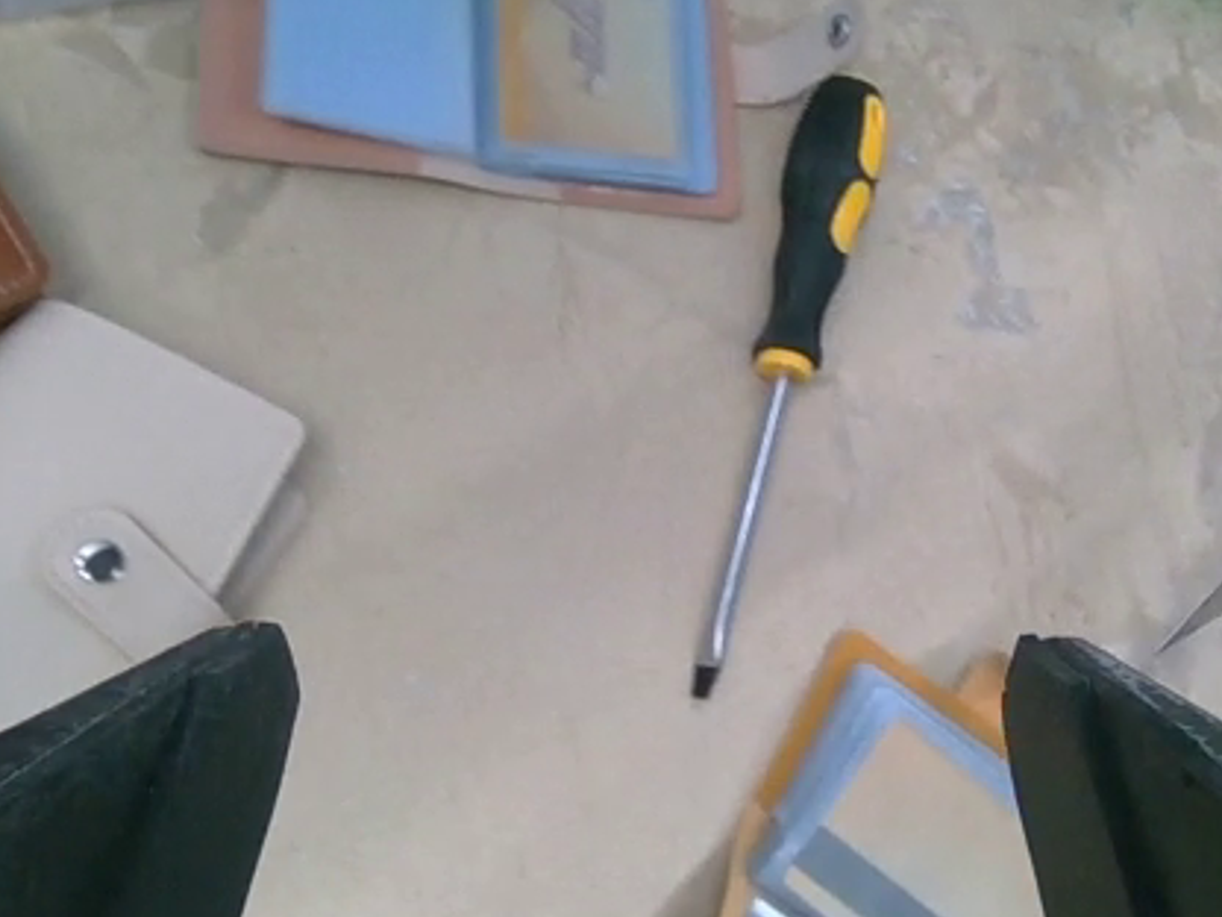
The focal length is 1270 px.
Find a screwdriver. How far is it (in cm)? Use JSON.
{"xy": [835, 148], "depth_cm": 38.8}
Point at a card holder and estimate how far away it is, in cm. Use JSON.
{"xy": [30, 565], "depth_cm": 27.6}
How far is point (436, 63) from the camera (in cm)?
35.9
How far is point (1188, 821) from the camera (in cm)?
9.6
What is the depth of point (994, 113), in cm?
45.5
